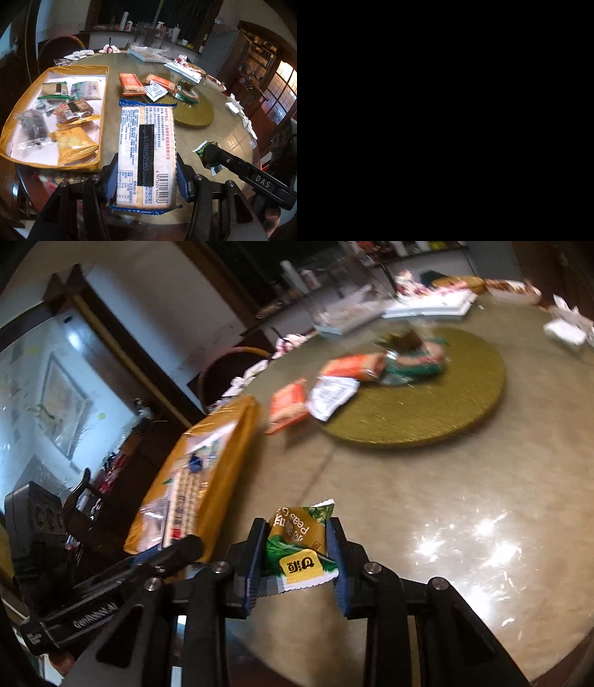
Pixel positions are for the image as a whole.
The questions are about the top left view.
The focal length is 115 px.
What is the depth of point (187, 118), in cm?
33.2
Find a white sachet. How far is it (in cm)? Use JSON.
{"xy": [156, 91], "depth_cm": 33.1}
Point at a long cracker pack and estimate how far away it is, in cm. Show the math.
Location: (147, 141)
Edge pixels: (118, 155), (176, 158)
Apparent size = √((176 - 118)² + (158 - 155)²) = 58 px
Actual size ≈ 5.4 cm
Depth = focal length · actual size / apparent size = 115 · 5.4 / 58 = 10.7 cm
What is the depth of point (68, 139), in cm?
13.2
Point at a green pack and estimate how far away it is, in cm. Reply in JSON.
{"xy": [187, 92], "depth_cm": 38.9}
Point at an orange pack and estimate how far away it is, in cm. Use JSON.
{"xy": [130, 84], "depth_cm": 31.0}
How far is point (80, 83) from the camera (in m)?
0.248
